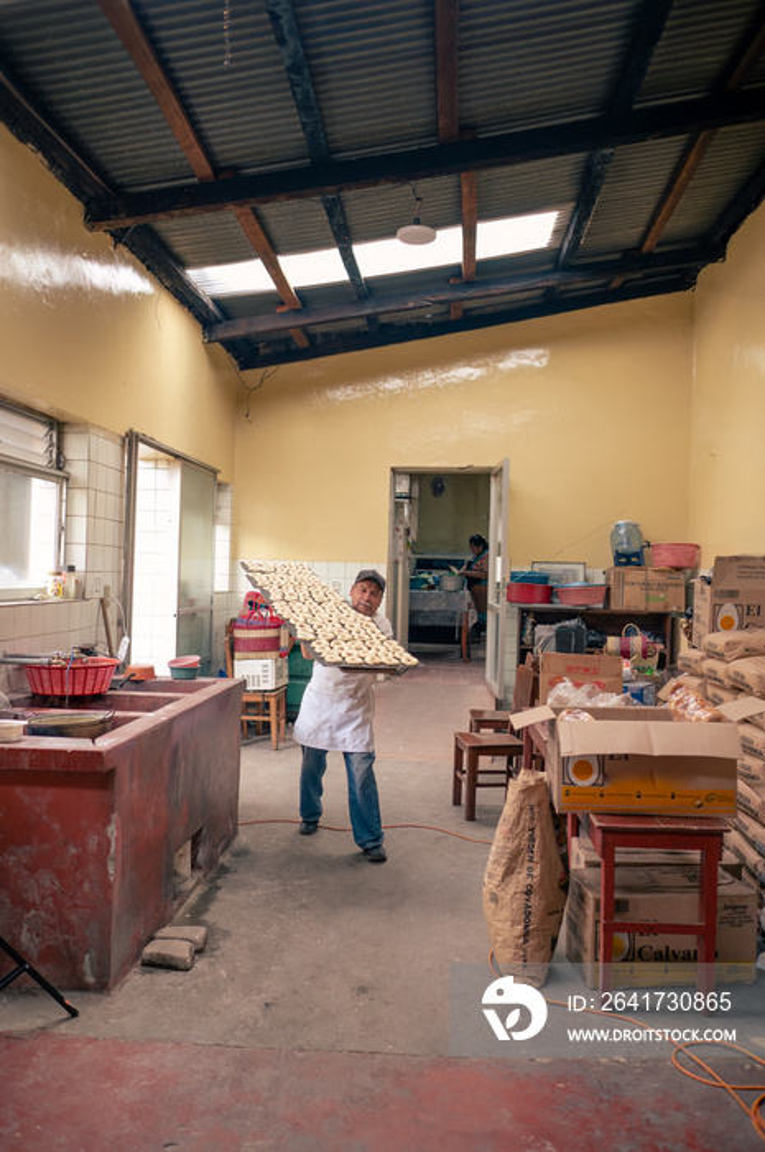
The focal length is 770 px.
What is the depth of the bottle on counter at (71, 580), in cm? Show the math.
Opposite edges: (71, 565), (70, 599)
Real span ~ 21.2 cm
Apparent span = sqrt((71 - 70)**2 + (599 - 565)**2) = 34 px
Distance = focal length * real span / apparent span = 770 * 21.2 / 34 = 480.1 cm
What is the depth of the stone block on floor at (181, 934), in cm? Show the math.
Opposite edges: (156, 932), (205, 946)
Real span ~ 19.2 cm
Apparent span = sqrt((205 - 156)**2 + (946 - 932)**2) = 51 px
Distance = focal length * real span / apparent span = 770 * 19.2 / 51 = 289.9 cm
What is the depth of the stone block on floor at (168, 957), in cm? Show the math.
Opposite edges: (142, 952), (195, 958)
Real span ~ 19.1 cm
Apparent span = sqrt((195 - 142)**2 + (958 - 952)**2) = 53 px
Distance = focal length * real span / apparent span = 770 * 19.1 / 53 = 277.5 cm
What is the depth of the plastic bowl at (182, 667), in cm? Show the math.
Opposite edges: (167, 663), (200, 663)
Real span ~ 21.1 cm
Apparent span = 200 - 167 = 33 px
Distance = focal length * real span / apparent span = 770 * 21.1 / 33 = 492.3 cm
